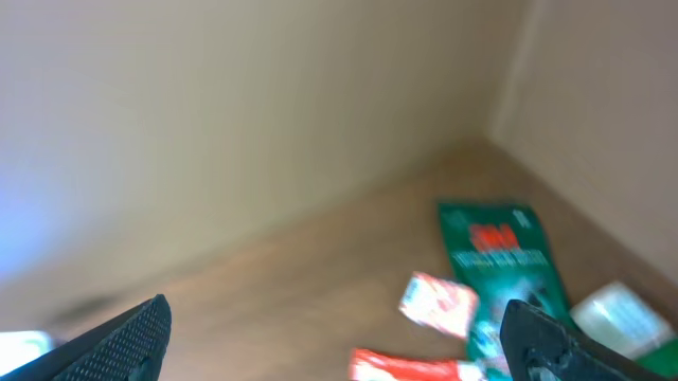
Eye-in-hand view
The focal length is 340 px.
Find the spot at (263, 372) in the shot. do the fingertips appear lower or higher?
In the shot, the fingertips appear higher than the spot at (263, 372).

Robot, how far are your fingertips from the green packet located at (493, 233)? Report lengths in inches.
Something like 17.6 in.

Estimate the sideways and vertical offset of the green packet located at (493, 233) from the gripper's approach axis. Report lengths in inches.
Move 8.6 in right and 7.3 in down.

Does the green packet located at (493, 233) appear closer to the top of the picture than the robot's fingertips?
Yes.

